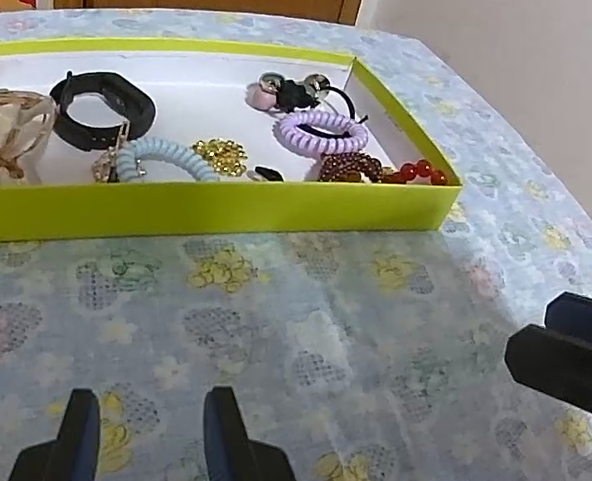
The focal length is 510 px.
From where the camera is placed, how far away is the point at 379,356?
215 mm

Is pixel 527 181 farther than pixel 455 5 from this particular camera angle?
No

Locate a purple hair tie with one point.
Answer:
[322, 131]

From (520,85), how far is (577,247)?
106.2 cm

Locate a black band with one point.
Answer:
[102,109]

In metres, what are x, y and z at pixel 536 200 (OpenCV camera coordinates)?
(0.191, -0.033, 0.368)

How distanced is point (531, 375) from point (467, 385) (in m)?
0.079

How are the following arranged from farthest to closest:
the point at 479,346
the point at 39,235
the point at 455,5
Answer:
the point at 455,5, the point at 479,346, the point at 39,235

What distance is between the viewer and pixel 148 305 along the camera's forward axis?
19.8 cm

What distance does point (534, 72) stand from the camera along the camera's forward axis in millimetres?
1184

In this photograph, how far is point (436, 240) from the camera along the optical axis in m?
0.288

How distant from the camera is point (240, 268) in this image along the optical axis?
0.228 m

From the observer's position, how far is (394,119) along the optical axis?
0.330 metres

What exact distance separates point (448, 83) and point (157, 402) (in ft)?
1.420

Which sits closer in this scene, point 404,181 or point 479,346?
point 479,346

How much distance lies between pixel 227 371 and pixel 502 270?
18.5cm

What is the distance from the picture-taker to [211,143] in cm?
28.3

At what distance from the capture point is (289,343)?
205mm

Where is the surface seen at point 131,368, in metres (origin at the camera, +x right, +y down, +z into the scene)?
(-0.059, 0.047, 0.175)
